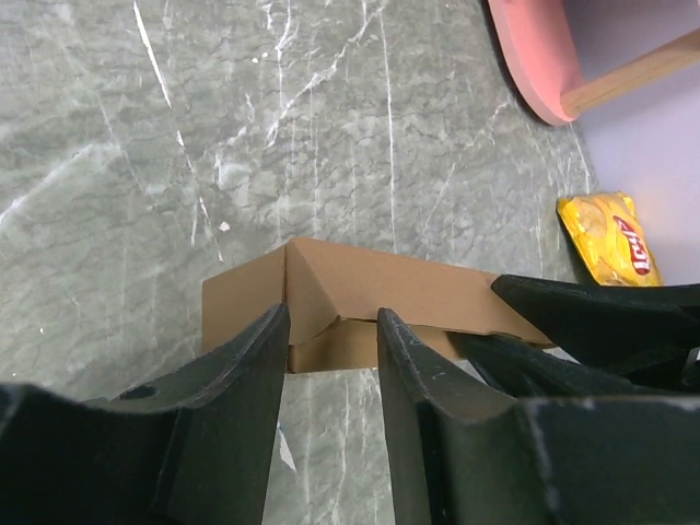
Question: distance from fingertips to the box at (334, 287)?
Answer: Roughly 14 mm

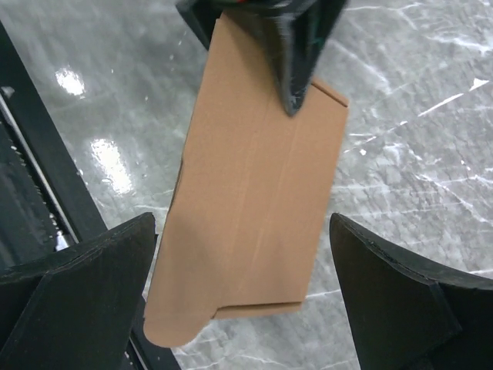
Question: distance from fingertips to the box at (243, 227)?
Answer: Roughly 60 mm

